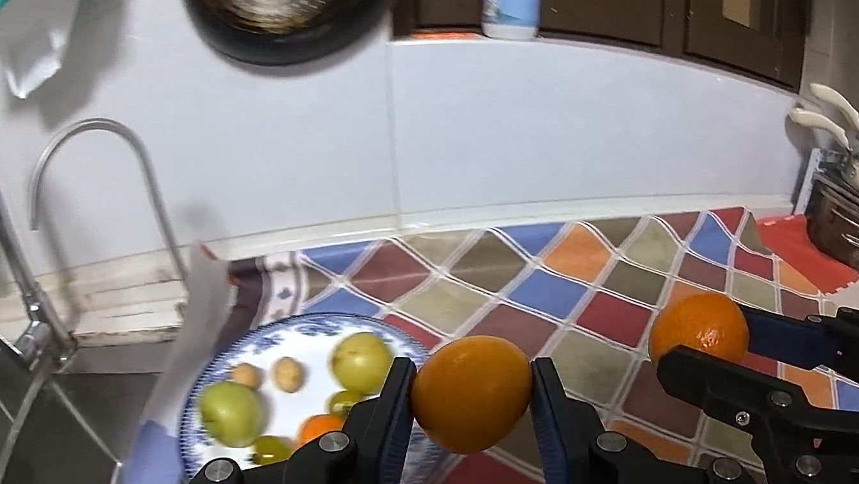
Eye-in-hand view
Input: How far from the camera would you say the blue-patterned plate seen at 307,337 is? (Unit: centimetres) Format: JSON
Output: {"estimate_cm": 33.5}
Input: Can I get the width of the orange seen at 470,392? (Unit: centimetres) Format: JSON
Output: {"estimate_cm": 3.0}
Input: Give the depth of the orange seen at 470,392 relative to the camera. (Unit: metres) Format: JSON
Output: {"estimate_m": 0.098}
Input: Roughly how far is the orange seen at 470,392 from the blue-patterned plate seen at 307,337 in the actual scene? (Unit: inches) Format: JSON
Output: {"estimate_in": 11.1}
